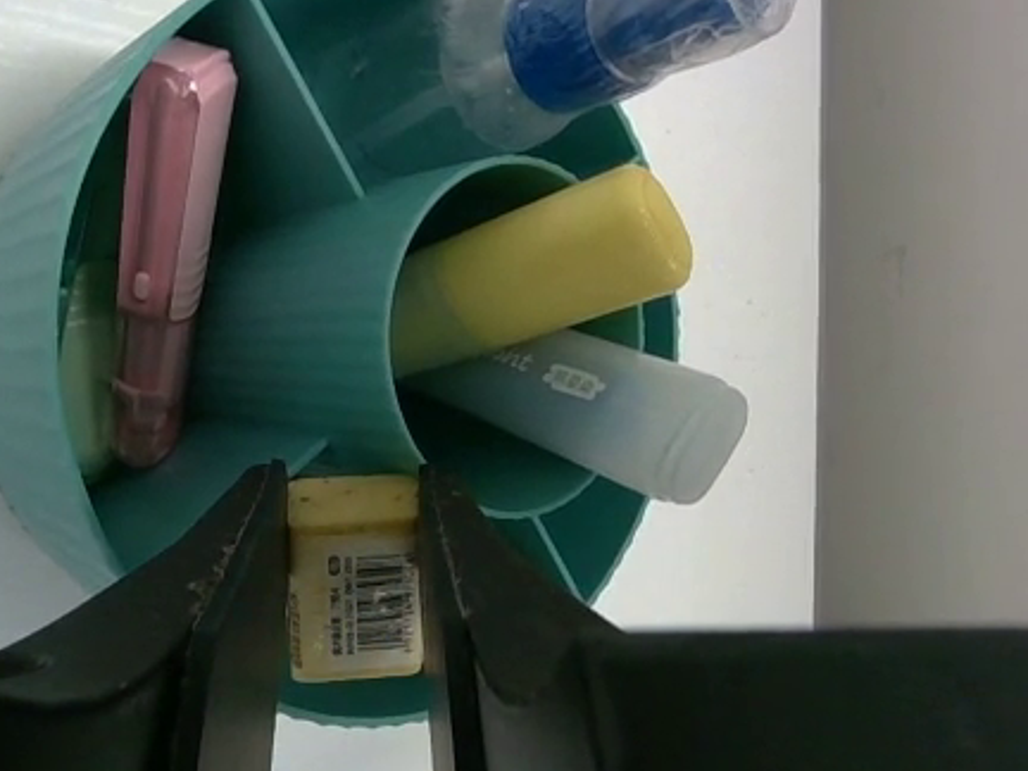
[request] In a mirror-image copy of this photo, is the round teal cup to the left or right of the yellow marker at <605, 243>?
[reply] Right.
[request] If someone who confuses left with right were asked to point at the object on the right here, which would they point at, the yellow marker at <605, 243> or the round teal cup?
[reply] The round teal cup.
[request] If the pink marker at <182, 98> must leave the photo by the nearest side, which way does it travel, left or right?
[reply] Left.
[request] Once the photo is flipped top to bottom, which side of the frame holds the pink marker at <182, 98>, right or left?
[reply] Left.
